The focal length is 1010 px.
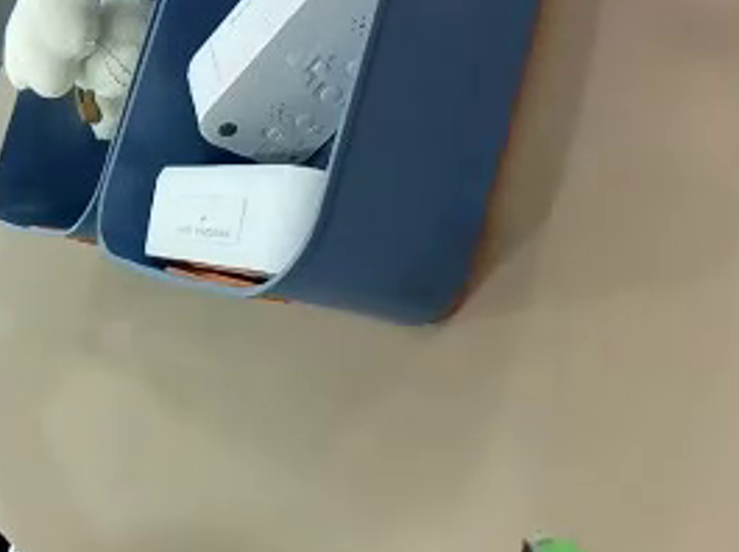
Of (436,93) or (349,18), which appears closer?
(436,93)

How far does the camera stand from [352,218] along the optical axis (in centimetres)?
38.6

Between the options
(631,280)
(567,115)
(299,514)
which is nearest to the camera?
(631,280)

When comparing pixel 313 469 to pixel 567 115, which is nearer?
pixel 567 115

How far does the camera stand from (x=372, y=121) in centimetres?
38.4

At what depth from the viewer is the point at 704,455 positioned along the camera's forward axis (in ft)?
1.102

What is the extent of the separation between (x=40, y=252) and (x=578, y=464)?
583 millimetres

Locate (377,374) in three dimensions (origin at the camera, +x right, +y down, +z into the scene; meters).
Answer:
(0.004, 0.046, 0.472)

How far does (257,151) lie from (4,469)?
0.412 metres

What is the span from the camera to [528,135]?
0.439 m

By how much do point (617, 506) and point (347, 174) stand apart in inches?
6.22

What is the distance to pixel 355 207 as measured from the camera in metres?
0.385

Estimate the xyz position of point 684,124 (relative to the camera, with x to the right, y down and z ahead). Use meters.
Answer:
(0.123, -0.058, 0.380)

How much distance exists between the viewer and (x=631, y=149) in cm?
39.7

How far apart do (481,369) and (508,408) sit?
2.4cm

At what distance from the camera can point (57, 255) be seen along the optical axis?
2.612 ft

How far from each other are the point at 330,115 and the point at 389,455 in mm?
170

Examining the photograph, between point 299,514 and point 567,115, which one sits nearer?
point 567,115

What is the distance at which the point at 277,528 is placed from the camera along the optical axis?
0.497 m

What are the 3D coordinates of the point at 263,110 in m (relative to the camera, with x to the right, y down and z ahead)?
(-0.050, -0.080, 0.485)

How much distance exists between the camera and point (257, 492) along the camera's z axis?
51.5 cm

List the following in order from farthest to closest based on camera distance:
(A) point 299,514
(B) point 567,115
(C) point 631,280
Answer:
(A) point 299,514 → (B) point 567,115 → (C) point 631,280

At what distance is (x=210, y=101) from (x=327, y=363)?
141 mm
